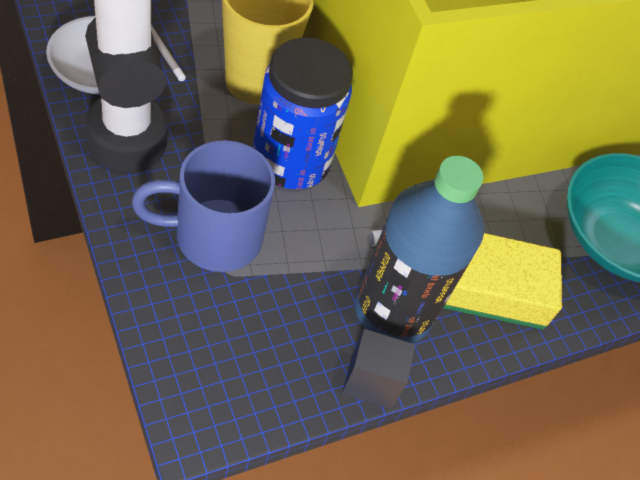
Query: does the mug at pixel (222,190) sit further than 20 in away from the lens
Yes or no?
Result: Yes
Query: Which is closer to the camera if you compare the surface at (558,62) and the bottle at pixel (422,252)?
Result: The bottle at pixel (422,252)
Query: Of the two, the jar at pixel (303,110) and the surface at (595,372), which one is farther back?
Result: The surface at (595,372)
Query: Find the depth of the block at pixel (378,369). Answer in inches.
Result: 25.4 in
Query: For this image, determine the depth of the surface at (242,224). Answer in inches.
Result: 26.4 in
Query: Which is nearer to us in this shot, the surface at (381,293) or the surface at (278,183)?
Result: The surface at (381,293)
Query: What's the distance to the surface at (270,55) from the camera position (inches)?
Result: 30.3 in
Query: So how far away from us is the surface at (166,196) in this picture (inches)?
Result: 29.8 in
